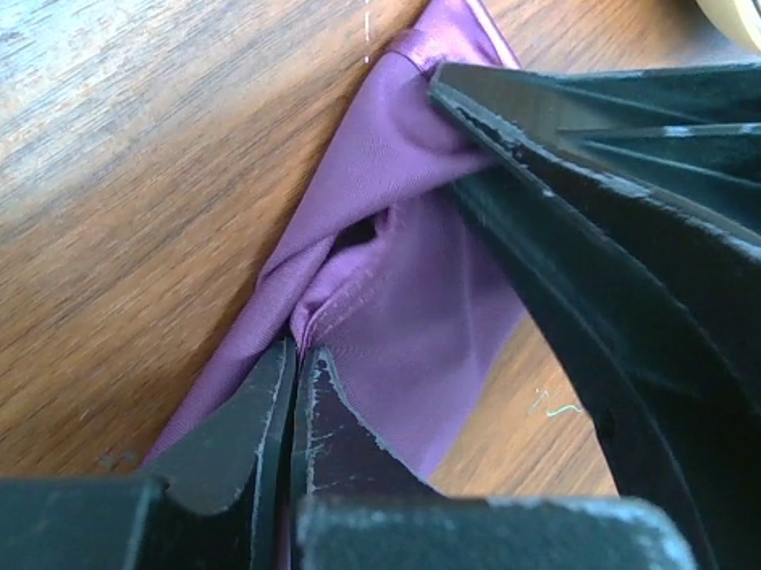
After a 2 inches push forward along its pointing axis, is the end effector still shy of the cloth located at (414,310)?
no

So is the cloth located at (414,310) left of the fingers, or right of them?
right

